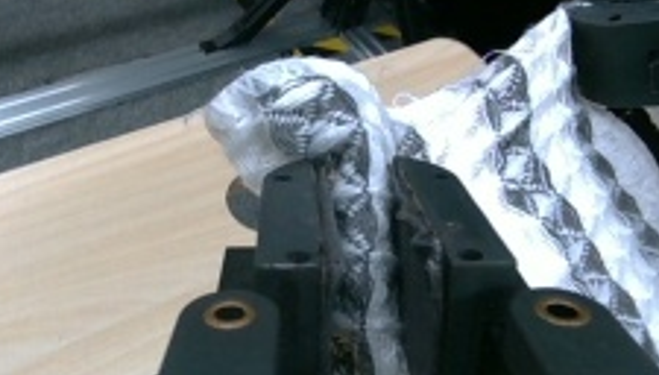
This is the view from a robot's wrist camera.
please estimate depth for the striped cloth at x=355, y=227
=> 9.3 cm
Can you estimate how far the striped cloth at x=355, y=227 is from pixel x=288, y=300?
=> 2.3 cm
How far back from the lens is pixel x=127, y=10?
=> 140.2 cm
Depth of pixel x=288, y=300 from the viewer?
=> 7.3 cm
Check whether the distance from the camera to pixel x=434, y=74 exceeds 30 cm.
=> yes
Does pixel x=203, y=364 or pixel x=405, y=276 sit farther from the camera?
=> pixel x=405, y=276
Pixel x=270, y=159 — depth?
=> 9.4 cm
Work out how far pixel x=308, y=127 is from the camera's viewpoint.
=> 8.9 cm
